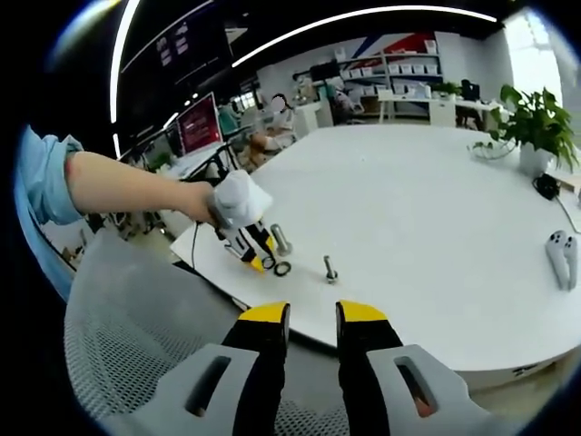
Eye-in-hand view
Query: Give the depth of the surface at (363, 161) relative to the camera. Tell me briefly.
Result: The camera depth at the surface at (363, 161) is 0.648 m.
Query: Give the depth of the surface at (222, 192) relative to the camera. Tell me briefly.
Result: The camera depth at the surface at (222, 192) is 0.225 m.
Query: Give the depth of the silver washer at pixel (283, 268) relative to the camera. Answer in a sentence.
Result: The camera depth at the silver washer at pixel (283, 268) is 0.360 m.
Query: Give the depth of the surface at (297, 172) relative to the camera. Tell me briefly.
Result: The camera depth at the surface at (297, 172) is 0.719 m.
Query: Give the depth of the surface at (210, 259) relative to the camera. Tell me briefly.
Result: The camera depth at the surface at (210, 259) is 0.444 m.
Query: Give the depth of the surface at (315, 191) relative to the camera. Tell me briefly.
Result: The camera depth at the surface at (315, 191) is 0.562 m.
